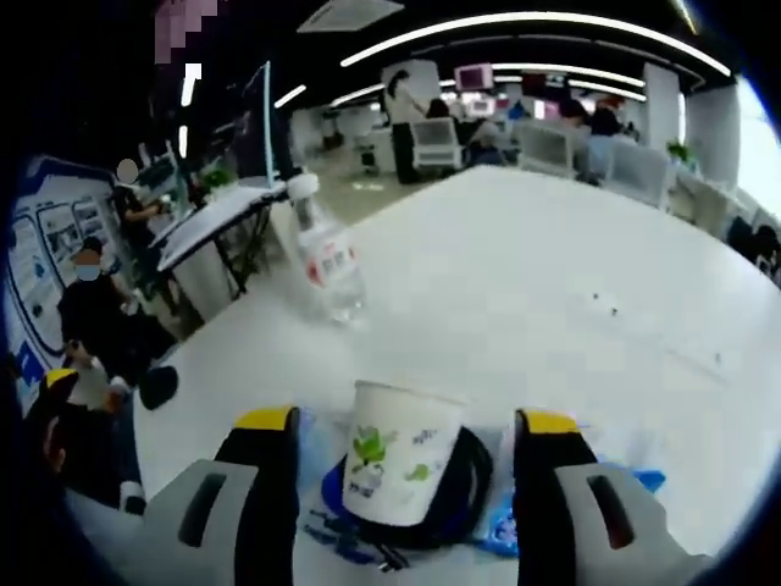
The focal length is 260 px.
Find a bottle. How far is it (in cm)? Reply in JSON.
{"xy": [323, 244], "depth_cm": 24.4}
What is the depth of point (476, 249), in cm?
39.2
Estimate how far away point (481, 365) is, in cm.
23.7
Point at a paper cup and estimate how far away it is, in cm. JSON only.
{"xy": [403, 436], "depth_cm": 12.1}
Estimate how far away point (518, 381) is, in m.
0.215
